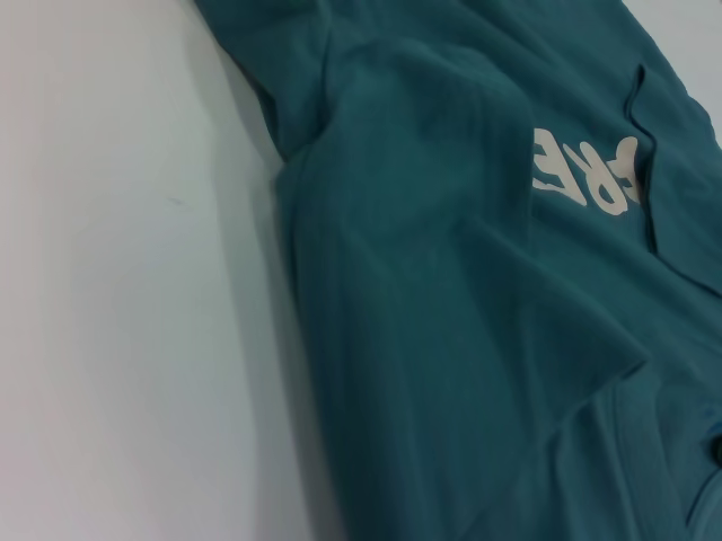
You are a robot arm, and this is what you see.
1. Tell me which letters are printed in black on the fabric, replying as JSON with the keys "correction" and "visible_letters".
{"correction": "The lettering is off-white, not black.", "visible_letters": "Partly hidden, but an R and an E can be made out"}
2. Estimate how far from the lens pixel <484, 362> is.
25.5 cm
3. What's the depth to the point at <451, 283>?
26.5 cm
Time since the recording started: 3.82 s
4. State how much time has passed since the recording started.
3.82 s
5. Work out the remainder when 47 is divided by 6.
5
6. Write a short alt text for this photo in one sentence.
A rumpled garment with pale lettering lies on a white surface.
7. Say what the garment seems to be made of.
Soft knit fabric, perhaps cotton
